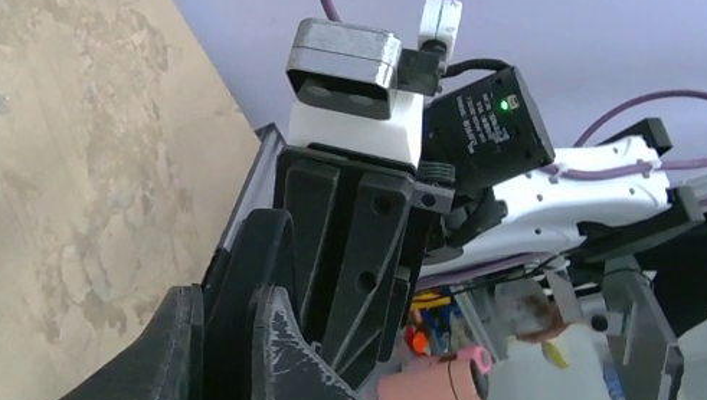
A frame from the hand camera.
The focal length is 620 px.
How far is the spot at (645, 123) from me, looking through this camera in mm?
=> 538 millimetres.
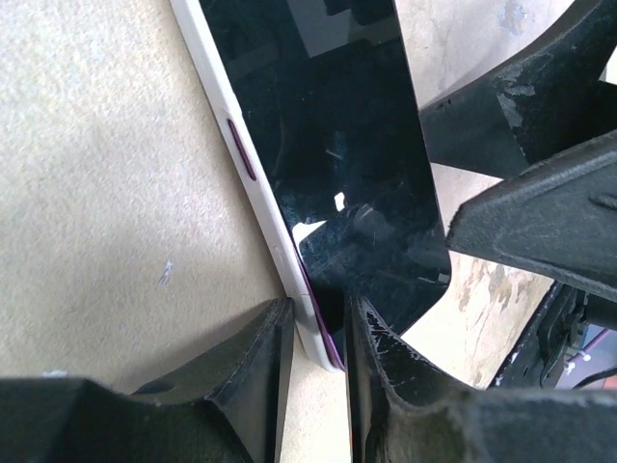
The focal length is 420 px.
How far is the spot at (464, 159) from me, looking through this camera in mm?
=> 178 millimetres.
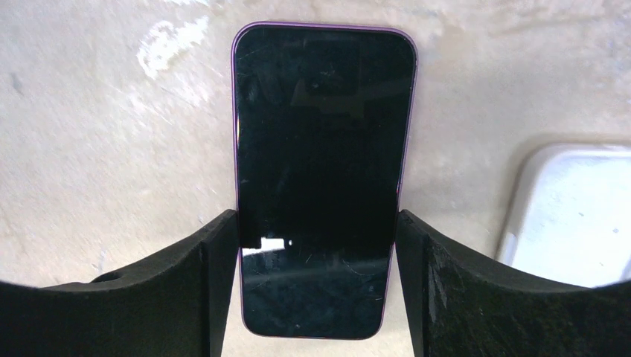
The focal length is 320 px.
How far is the purple-edged phone at (324, 134) from me, looking through this camera in mm?
=> 134 millimetres.
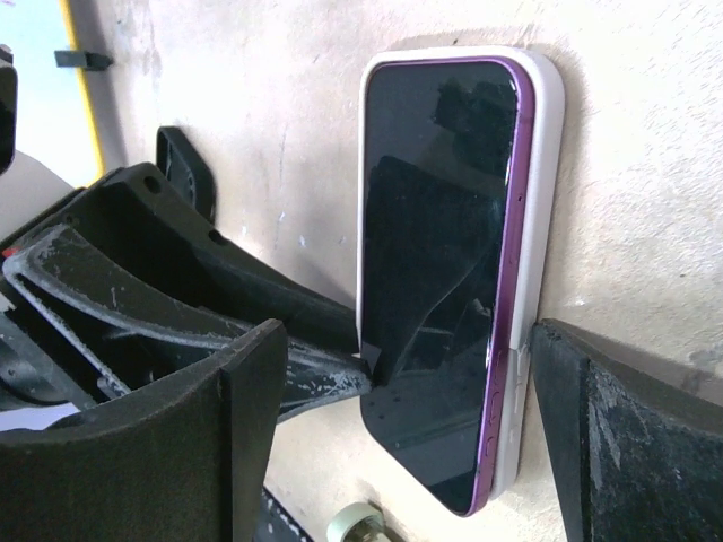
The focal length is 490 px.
How far is the spot at (150, 276) from me, looking through this camera in mm?
=> 204 millimetres.
